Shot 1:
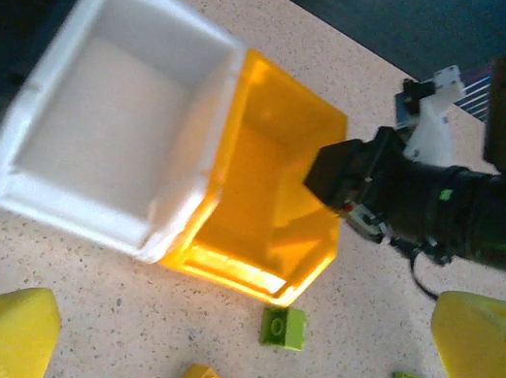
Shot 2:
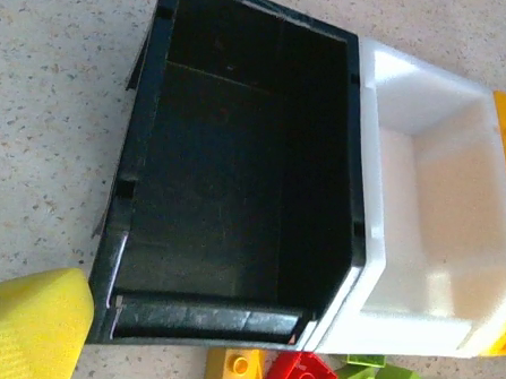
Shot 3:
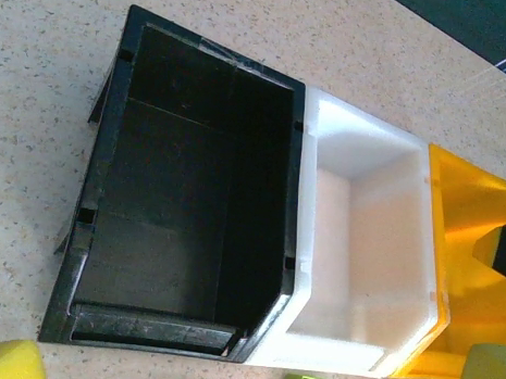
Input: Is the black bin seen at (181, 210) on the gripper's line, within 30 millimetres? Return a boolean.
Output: false
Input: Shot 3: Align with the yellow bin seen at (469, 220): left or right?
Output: right
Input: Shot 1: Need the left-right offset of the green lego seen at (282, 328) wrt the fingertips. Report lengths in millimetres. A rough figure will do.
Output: 33 millimetres to the right
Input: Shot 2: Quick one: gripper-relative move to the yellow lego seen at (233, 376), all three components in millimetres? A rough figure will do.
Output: 39 millimetres to the left, 153 millimetres down, 83 millimetres forward
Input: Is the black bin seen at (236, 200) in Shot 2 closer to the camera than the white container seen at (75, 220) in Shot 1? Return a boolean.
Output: false
